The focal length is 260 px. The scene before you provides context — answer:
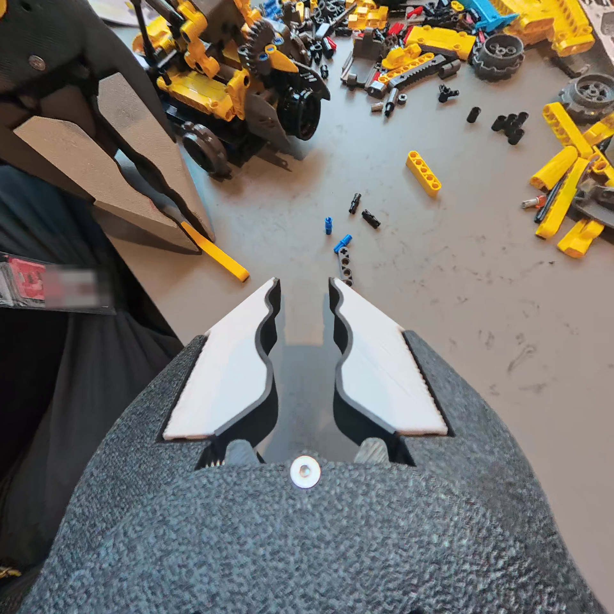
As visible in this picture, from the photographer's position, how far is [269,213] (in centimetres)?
20.3

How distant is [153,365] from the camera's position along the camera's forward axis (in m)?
0.261

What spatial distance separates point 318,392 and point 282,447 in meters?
0.038

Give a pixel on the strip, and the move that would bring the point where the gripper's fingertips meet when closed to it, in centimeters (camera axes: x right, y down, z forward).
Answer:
(226, 257), offset (-5.7, -2.1, 3.1)

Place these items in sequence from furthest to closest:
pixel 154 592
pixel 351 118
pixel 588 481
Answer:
pixel 351 118 → pixel 588 481 → pixel 154 592

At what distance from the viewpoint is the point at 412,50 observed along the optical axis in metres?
0.225

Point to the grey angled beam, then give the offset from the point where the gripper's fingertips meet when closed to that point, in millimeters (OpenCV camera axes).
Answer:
(344, 265), offset (26, -14, 23)

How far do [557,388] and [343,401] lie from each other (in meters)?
0.156

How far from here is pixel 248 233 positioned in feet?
0.653

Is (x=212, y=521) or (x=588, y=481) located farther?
(x=588, y=481)

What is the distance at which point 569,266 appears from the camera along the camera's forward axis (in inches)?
6.64

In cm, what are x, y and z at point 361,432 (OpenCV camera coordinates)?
(1.5, 3.4, 7.0)

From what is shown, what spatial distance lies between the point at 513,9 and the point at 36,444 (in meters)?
0.563

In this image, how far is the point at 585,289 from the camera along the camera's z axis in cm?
16.3

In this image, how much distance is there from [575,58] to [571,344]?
0.249 metres

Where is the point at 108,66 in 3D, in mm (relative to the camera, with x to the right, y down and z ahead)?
(-110, -133, 143)

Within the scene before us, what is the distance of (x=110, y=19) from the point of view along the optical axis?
291 millimetres

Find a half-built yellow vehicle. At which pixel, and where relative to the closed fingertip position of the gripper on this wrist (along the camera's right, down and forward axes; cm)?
[232, 83], offset (-4.8, -13.2, 1.6)

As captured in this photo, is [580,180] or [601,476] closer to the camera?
[601,476]

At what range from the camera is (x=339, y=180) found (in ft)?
0.675
